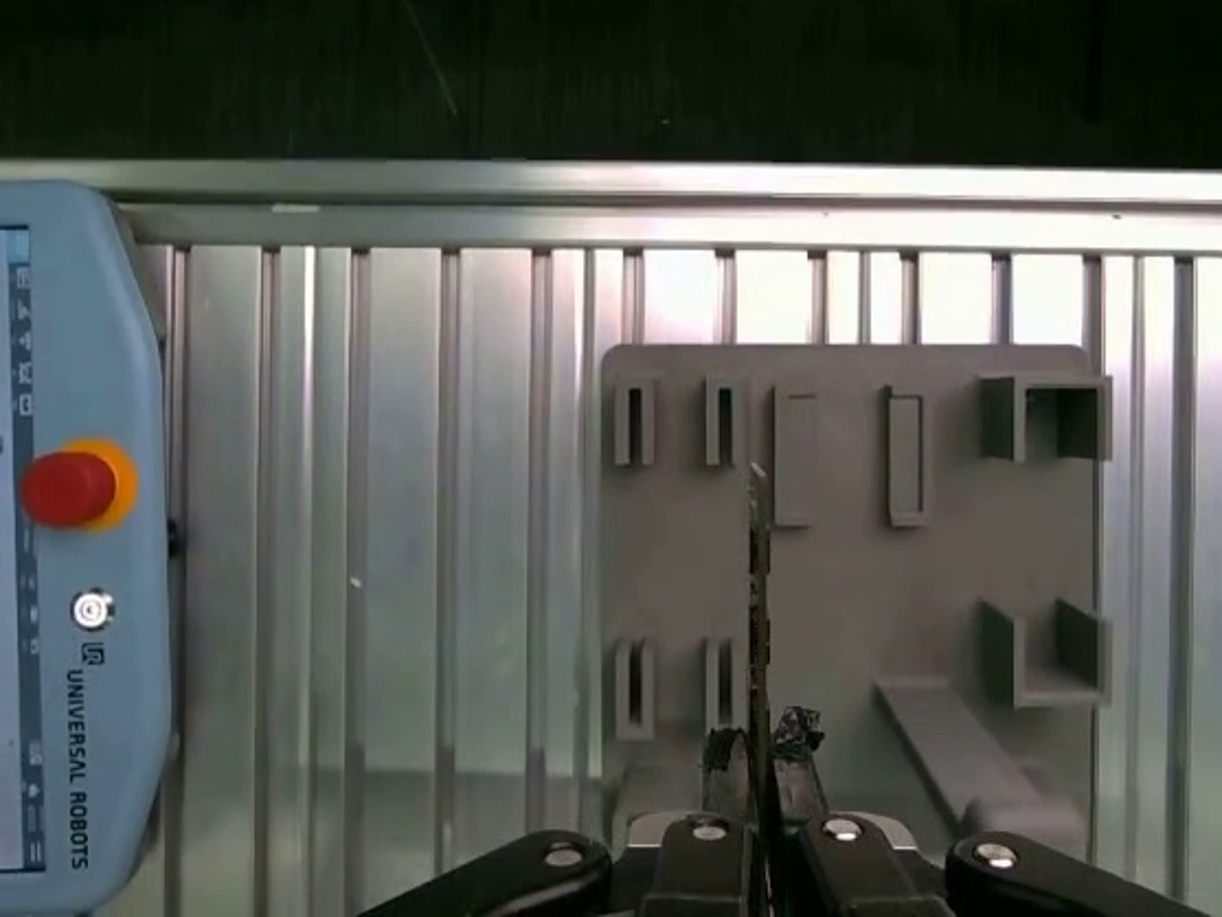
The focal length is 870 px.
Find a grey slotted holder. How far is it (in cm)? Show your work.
Pixel: (944, 637)
Endpoints: (602, 599), (1091, 599)
Span in pixels = 1091 − 602 = 489 px
Real span ≈ 20.6 cm
Distance from the camera = focal length × real span ÷ span in pixels = 870 × 20.6 ÷ 489 = 36.7 cm
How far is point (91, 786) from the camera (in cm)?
34.3
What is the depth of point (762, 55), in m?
1.16
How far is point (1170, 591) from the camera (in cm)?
37.2
